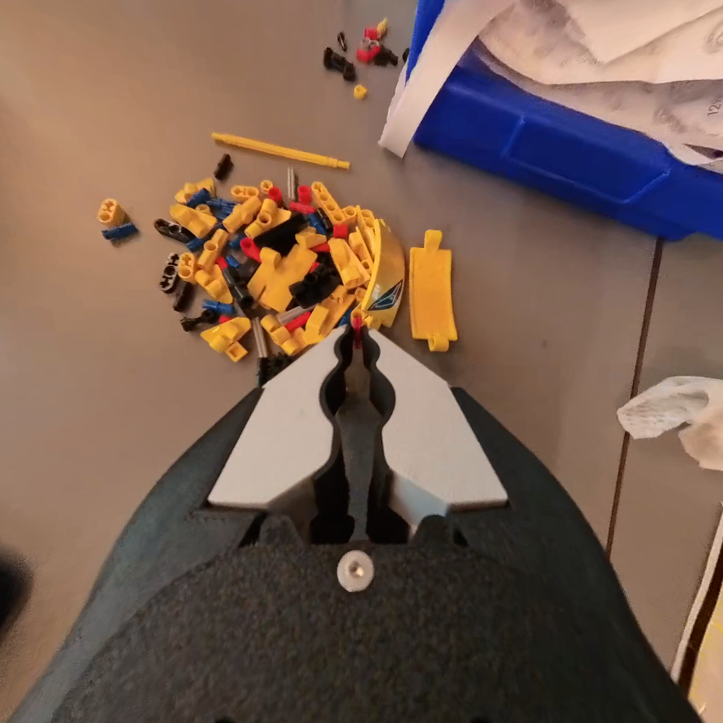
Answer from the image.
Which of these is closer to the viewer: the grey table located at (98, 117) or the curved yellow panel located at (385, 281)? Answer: The curved yellow panel.
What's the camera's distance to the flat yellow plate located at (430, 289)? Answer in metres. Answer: About 0.171 m.
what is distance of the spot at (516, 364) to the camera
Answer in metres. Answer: About 0.170 m.
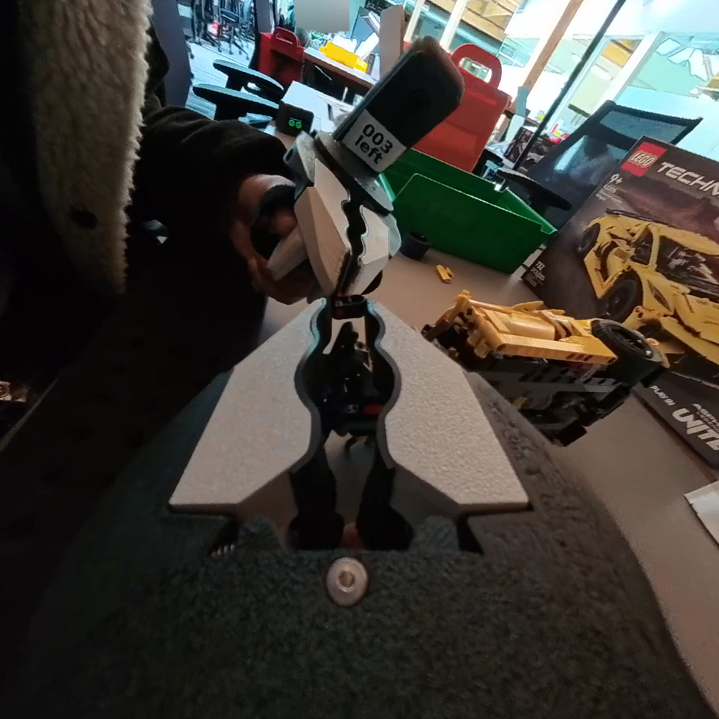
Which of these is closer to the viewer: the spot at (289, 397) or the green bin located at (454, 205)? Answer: The spot at (289, 397).
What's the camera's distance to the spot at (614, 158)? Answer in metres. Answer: About 1.086 m.
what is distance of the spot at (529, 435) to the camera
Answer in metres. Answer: About 0.079 m.
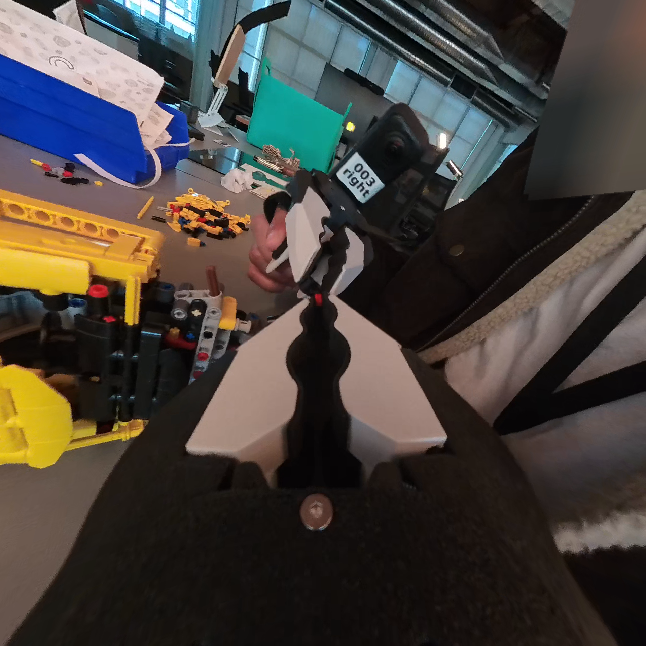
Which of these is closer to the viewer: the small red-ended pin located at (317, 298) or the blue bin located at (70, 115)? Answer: The small red-ended pin.
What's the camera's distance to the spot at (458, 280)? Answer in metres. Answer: About 0.299 m.
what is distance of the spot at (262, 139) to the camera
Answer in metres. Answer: About 1.233 m.
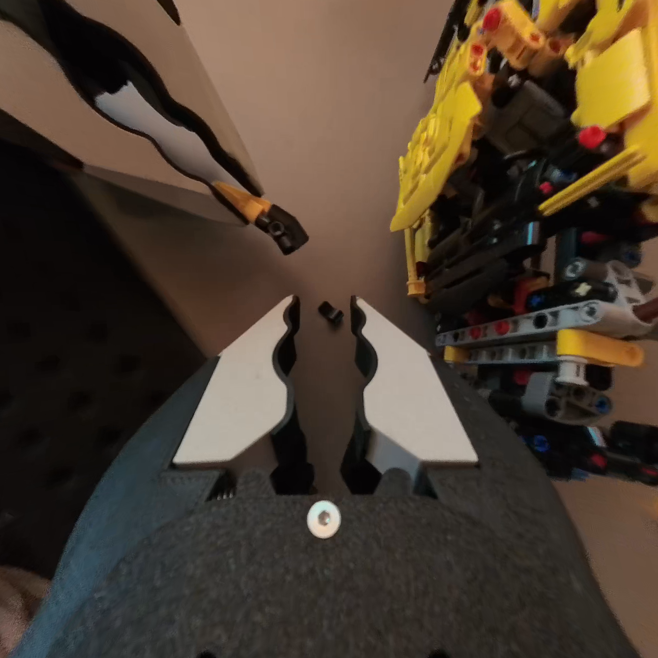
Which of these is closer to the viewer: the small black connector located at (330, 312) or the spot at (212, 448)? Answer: The spot at (212, 448).
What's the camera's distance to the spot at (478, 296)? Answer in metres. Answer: About 0.114 m.
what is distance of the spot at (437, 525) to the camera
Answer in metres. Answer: About 0.049 m.
